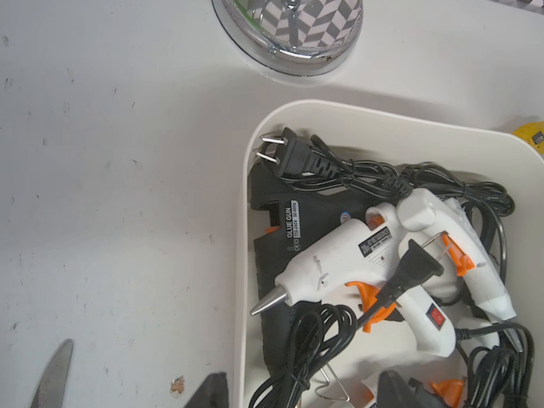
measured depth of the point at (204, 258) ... 23.6 cm.
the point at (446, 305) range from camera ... 26.6 cm.
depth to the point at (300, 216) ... 22.0 cm.
